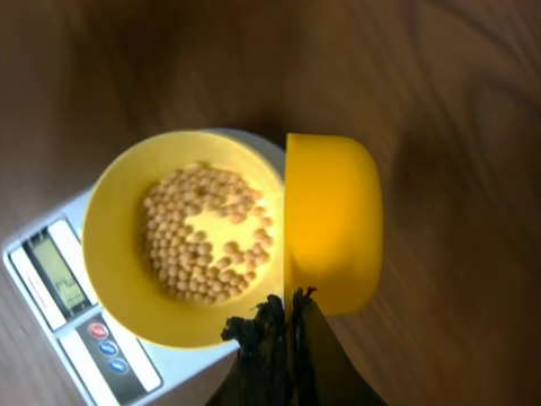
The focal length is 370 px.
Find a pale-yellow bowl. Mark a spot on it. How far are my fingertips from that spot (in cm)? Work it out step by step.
Where the fingertips would meet: pixel (277, 335), depth ≈ 9.5 cm
Pale-yellow bowl: pixel (180, 325), depth ≈ 21.4 cm
Forward = object depth − fingertip depth = 21.4 − 9.5 = 11.9 cm
Right of the fingertips ≈ -5.7 cm
Down from the fingertips ≈ 3.8 cm
Total distance = √(forward² + right² + down²) = √(11.9² + (-5.7)² + 3.8²) = 13.7 cm
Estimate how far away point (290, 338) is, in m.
0.079
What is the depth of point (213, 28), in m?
0.286
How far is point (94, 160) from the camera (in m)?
0.282
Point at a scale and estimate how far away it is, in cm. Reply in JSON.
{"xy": [125, 370], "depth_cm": 25.9}
